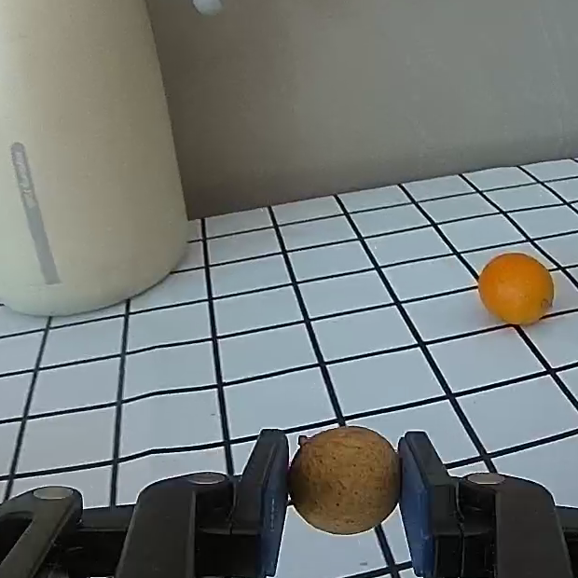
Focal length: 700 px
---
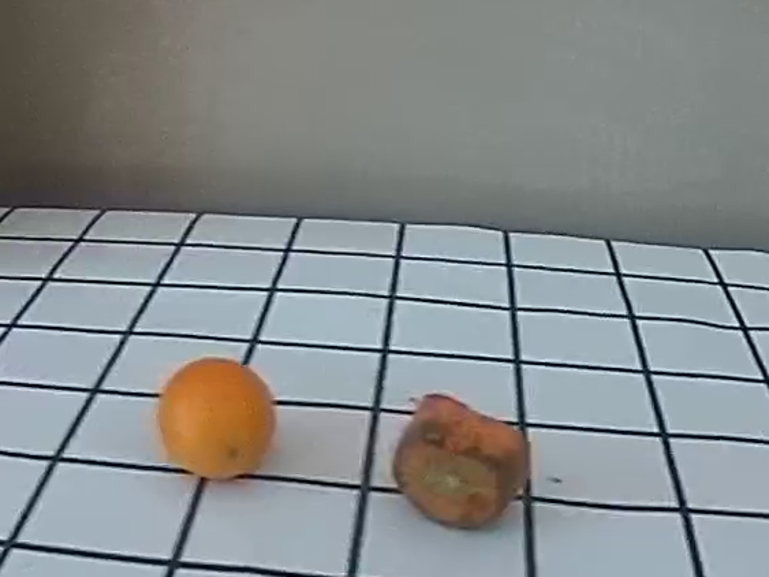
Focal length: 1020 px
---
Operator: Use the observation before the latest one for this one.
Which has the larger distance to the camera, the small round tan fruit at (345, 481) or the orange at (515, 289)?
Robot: the orange
